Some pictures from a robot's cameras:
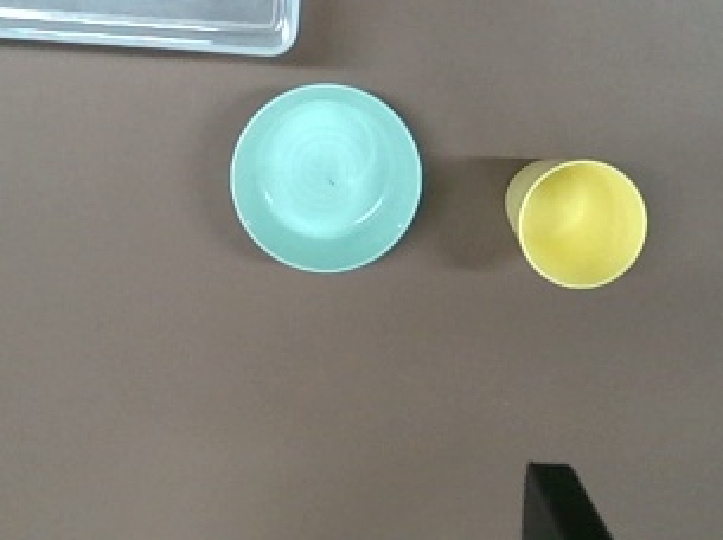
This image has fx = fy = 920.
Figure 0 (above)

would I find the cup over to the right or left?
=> Right
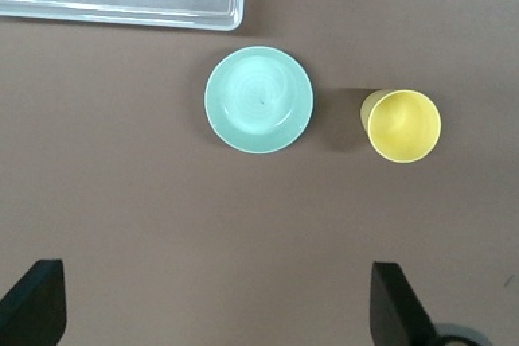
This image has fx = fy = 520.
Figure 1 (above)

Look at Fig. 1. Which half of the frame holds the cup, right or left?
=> Right
